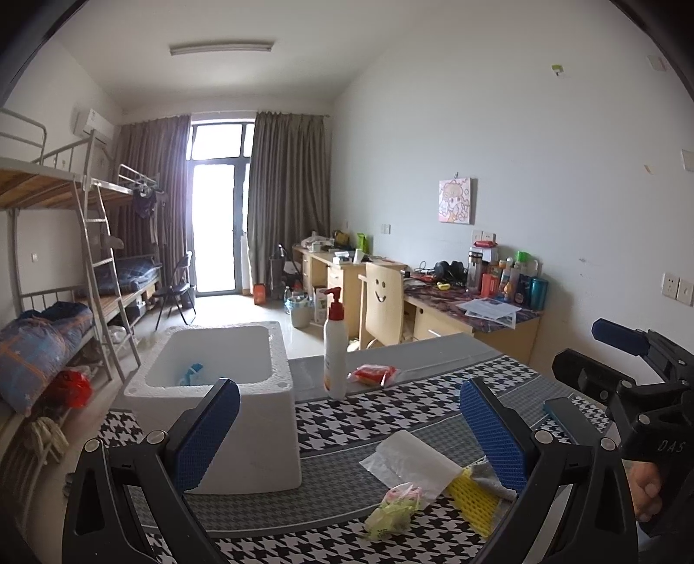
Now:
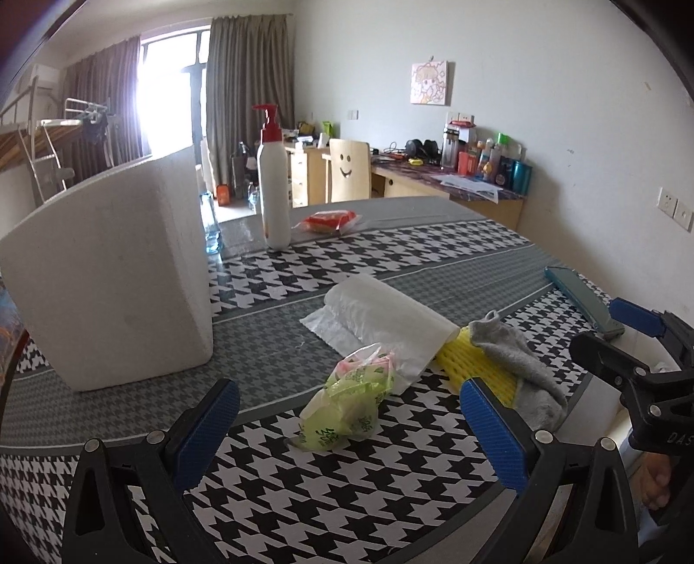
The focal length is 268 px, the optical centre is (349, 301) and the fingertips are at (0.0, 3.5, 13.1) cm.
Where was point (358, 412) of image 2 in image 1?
[399, 520]
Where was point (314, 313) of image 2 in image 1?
[368, 457]
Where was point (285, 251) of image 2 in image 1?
[342, 402]
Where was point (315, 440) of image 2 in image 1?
[376, 535]
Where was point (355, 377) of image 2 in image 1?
[399, 503]
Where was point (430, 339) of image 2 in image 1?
[444, 477]
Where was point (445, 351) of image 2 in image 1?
[453, 484]
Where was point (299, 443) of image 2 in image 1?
[364, 536]
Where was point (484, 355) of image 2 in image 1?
[478, 485]
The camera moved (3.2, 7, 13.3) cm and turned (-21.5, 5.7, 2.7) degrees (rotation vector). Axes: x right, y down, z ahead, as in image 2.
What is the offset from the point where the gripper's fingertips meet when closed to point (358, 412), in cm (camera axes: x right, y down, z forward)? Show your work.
In image 1: (399, 520)
Lens distortion: too large to triangulate
Depth ≈ 13.3 cm
Right of the camera ≈ 0.5 cm
Down from the camera ≈ 5.8 cm
From the fingertips = (right, down, depth) - fingertips = (0.5, 5.8, 13.3) - (0.0, 3.5, 13.1) = (0.5, 2.3, 0.2) cm
Between the fingers? no
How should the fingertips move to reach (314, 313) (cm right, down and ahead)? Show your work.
In image 1: (368, 457)
Lens distortion: too large to triangulate
Depth ≈ 25.0 cm
Right of the camera = (x - centre x) × depth / focal length = (314 - 349) × 25.0 / 268 = -3.3 cm
Down from the camera = (y - centre y) × depth / focal length = (313 - 301) × 25.0 / 268 = 1.1 cm
From the fingertips = (right, down, depth) - fingertips = (-3.3, 1.1, 25.0) - (0.0, 3.5, 13.1) = (-3.3, -2.4, 11.9) cm
Between the fingers? no
